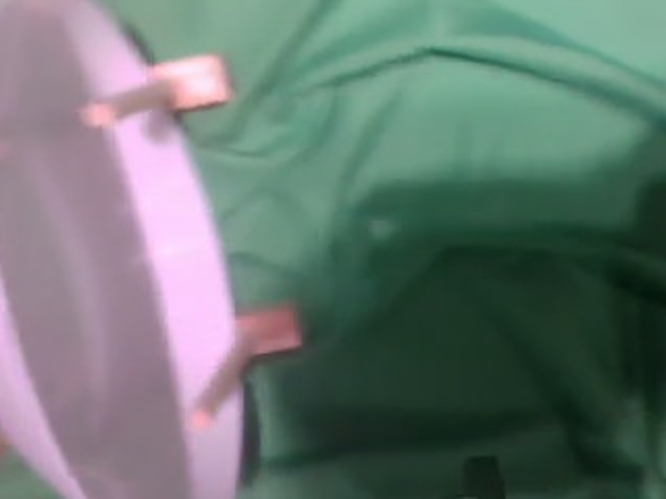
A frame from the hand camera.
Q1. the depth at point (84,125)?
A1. 379 millimeters

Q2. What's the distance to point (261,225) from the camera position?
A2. 435 millimeters

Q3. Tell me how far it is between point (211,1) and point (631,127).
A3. 192 millimeters

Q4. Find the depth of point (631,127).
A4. 407 millimeters

